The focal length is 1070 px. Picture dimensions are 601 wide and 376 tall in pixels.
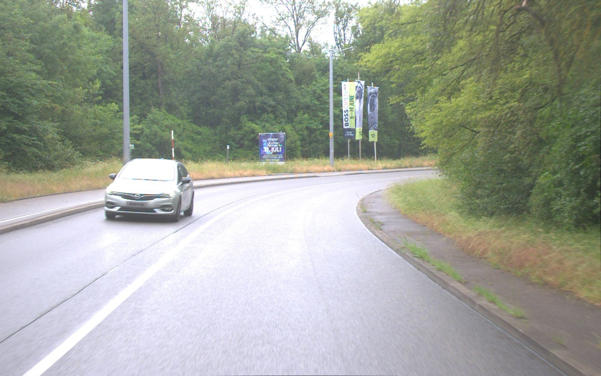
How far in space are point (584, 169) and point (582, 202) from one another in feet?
1.99

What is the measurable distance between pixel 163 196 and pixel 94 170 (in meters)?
18.0

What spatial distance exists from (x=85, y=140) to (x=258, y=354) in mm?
43377

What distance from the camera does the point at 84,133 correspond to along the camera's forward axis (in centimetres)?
5103

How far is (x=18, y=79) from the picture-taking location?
44.8m

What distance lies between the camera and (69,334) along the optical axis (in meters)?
9.54

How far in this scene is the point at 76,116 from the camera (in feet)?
169

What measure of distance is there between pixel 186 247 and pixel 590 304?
8.81 metres

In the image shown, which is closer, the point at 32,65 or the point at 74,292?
the point at 74,292

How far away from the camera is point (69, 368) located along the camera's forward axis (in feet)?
26.5

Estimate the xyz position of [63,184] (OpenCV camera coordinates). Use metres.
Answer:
(-8.29, -0.01, 37.79)

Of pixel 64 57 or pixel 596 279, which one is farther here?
pixel 64 57

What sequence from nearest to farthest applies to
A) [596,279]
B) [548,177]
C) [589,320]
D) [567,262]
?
[589,320] < [596,279] < [567,262] < [548,177]

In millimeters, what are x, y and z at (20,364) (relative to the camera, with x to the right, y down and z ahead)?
(-2086, 1344, 8036)

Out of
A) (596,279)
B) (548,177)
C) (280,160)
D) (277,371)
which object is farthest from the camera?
(280,160)

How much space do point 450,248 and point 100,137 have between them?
35.7 metres

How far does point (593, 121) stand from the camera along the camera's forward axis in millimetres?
19698

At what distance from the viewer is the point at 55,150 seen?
47797 millimetres

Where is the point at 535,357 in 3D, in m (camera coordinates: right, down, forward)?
(1.98, 1.44, 8.99)

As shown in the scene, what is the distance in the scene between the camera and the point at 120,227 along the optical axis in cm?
2258

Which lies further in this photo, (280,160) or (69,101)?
(280,160)

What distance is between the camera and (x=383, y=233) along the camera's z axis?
24.7 metres

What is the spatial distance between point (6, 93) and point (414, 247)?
26.5 meters
